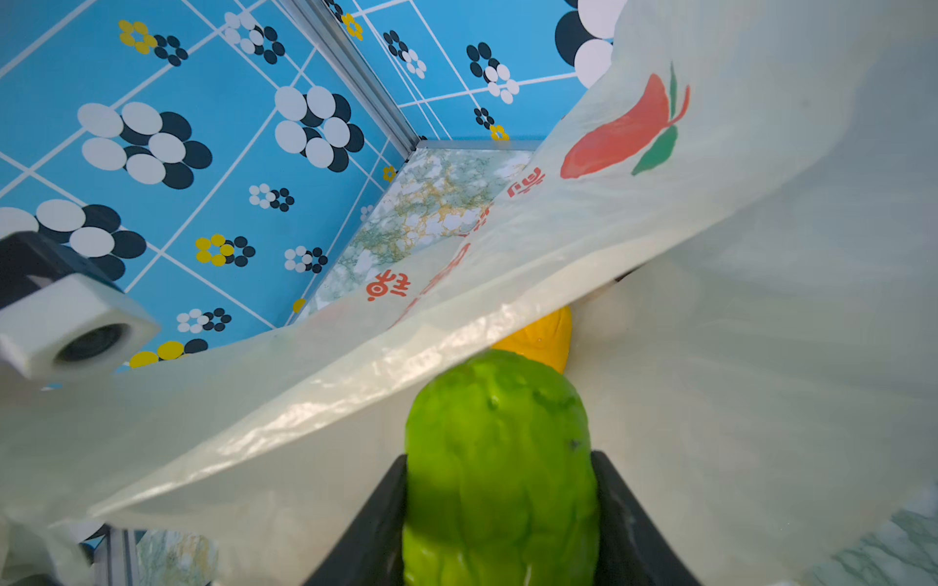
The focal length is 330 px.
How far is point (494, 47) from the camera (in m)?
0.420
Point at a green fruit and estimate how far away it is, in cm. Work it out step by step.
Position in the image: (500, 446)
Edge pixels: (407, 468), (591, 468)
Span in the image = 591 - 407 = 184 px
Actual span ≈ 4.5 cm
Distance = focal length × actual span / span in the image = 330 × 4.5 / 184 = 8.1 cm
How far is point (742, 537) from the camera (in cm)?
19.7
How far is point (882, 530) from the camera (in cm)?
17.5
